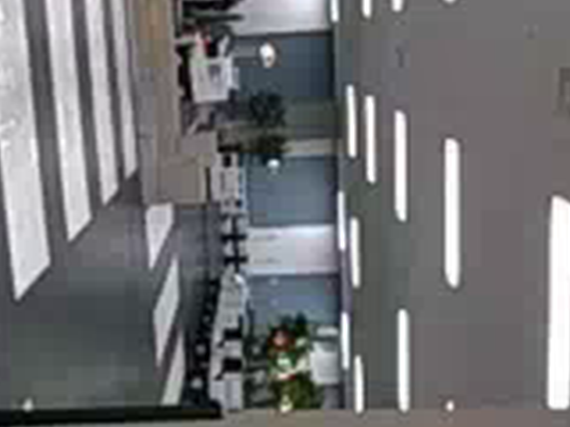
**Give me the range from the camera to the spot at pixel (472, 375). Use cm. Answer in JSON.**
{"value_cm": 637}

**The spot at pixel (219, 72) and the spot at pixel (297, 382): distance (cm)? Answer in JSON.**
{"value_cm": 440}

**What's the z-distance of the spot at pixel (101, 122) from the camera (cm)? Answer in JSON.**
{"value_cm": 511}

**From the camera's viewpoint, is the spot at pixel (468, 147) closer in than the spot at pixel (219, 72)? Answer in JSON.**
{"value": true}

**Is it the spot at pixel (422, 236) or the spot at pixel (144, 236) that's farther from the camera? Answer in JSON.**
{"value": "spot at pixel (422, 236)"}

